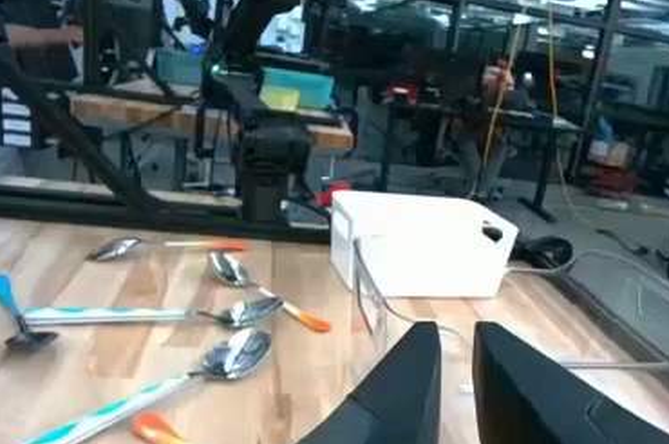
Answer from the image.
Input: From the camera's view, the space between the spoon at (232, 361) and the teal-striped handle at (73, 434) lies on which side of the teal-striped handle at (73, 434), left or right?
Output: right
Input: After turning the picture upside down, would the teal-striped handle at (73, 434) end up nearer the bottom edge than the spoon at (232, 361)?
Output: no
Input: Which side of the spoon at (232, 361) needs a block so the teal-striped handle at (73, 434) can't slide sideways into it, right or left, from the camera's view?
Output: left
